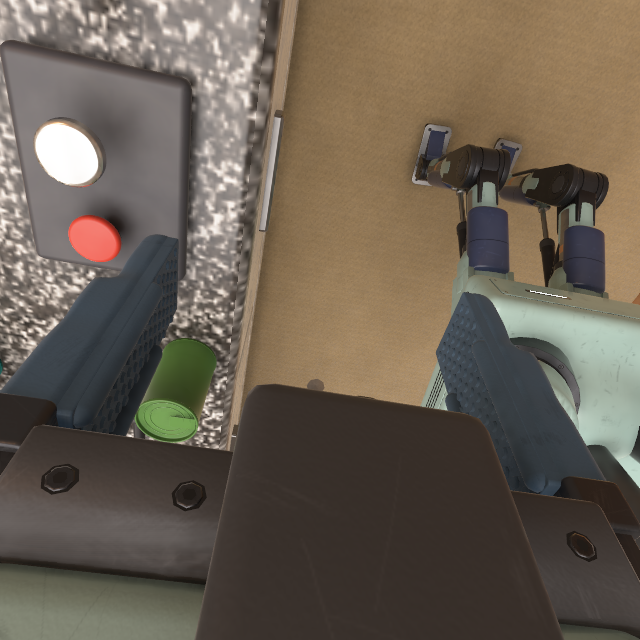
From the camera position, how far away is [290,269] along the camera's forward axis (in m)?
1.466

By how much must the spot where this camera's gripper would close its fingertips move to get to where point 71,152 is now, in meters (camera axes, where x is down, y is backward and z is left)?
(-0.102, -0.137, 0.160)

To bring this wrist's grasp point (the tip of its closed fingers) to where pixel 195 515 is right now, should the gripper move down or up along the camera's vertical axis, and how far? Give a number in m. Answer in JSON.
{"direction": "down", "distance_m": 0.034}

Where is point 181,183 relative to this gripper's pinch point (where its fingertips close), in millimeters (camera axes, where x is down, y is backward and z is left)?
(-101, -202, 109)

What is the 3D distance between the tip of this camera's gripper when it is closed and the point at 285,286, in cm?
135.5

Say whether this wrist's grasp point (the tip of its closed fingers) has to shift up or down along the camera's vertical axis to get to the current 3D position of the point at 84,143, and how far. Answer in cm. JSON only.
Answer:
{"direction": "up", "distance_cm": 10.6}

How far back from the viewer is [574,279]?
0.803 meters

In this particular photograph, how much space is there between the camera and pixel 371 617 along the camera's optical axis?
37 mm

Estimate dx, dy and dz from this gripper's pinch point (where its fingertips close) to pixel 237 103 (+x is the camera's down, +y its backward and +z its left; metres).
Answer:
(-0.156, -0.185, 0.061)

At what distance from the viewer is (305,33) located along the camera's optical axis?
1.090 meters

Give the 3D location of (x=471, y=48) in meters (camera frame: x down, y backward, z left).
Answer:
(-0.658, -1.104, -0.367)

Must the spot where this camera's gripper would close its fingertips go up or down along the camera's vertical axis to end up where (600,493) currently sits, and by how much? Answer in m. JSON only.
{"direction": "down", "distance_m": 0.042}

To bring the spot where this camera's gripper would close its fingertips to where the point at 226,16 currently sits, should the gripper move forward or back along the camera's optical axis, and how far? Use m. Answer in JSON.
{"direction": "forward", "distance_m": 0.153}

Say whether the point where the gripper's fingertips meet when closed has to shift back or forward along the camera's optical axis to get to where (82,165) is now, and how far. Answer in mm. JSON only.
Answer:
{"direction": "forward", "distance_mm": 142}

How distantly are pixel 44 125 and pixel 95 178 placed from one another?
0.132 feet

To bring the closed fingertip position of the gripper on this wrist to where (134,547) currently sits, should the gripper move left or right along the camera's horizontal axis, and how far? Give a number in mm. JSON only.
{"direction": "left", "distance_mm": 23}

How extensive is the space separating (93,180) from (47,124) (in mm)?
40

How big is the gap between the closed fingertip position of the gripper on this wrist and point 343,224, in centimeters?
125.0

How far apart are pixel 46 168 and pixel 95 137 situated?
40 mm

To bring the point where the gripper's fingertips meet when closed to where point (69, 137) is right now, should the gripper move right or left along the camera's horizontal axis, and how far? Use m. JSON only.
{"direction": "left", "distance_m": 0.159}
